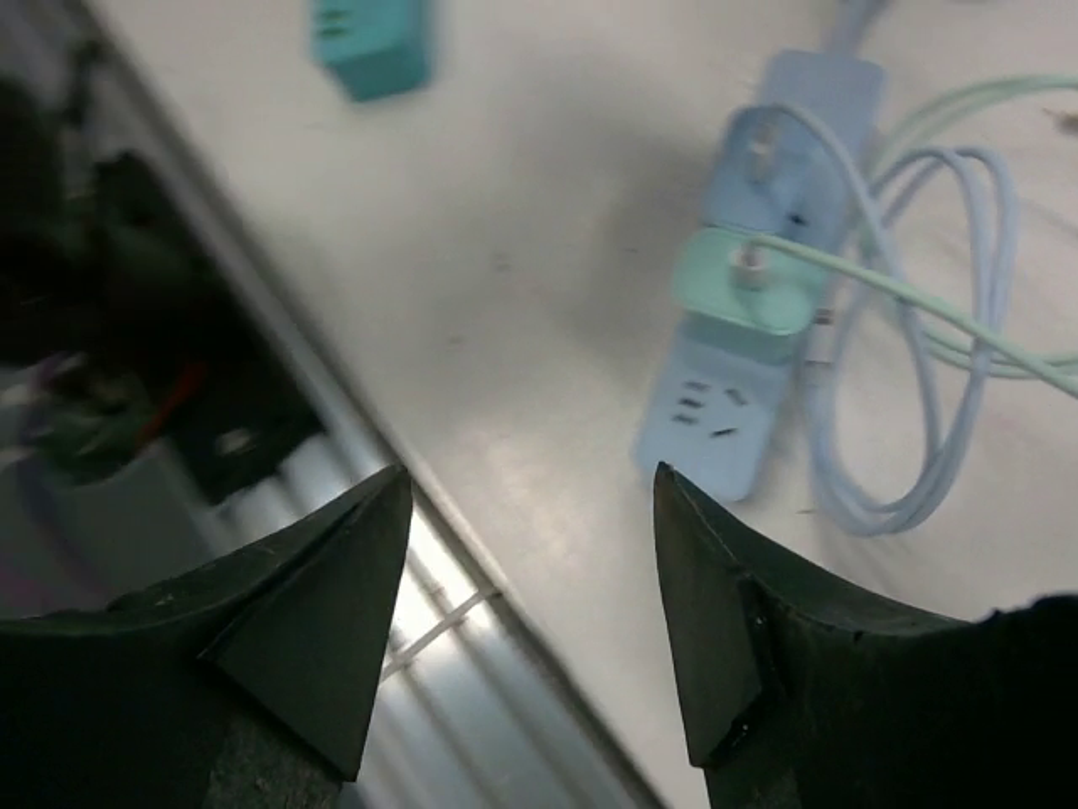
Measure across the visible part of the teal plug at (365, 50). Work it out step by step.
True size ≈ 5.3 cm
Edge pixels: (314, 50), (428, 50)
Size in the image = 428 − 314 = 114 px
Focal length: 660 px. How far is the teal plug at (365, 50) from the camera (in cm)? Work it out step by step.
Depth = focal length × true size / size in the image = 660 × 5.3 / 114 = 30.7 cm
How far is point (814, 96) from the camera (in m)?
0.248
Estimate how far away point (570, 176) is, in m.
0.298
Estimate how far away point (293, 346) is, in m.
0.313
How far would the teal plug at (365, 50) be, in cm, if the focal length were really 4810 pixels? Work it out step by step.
Depth = focal length × true size / size in the image = 4810 × 5.3 / 114 = 223.6 cm
